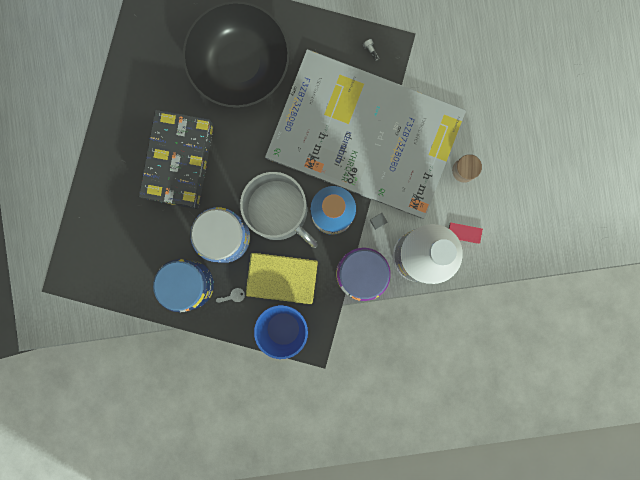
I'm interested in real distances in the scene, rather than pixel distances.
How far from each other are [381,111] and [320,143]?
100 millimetres

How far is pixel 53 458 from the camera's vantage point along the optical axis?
2076mm

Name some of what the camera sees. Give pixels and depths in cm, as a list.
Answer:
- mug [275,207]: 144.0 cm
- jar [183,285]: 132.5 cm

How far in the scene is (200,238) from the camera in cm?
132.6

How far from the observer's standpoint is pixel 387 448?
2.075 metres

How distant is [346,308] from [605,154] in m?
0.781

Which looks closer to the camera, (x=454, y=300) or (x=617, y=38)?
(x=617, y=38)

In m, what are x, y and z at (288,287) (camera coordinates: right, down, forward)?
(-0.045, 0.067, 1.403)

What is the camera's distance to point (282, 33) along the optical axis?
140.0 cm

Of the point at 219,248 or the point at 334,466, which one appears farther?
the point at 334,466

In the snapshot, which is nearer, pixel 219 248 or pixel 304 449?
pixel 219 248

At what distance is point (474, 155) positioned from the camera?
54.88 inches

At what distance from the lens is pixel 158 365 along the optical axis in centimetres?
208.2

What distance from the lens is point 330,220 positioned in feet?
4.250

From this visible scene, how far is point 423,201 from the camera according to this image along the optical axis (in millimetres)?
1427

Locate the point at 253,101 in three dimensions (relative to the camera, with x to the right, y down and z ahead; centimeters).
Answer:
(-9.4, -19.7, 140.4)

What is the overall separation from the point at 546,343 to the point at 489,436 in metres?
0.229

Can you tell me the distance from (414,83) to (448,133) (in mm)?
92
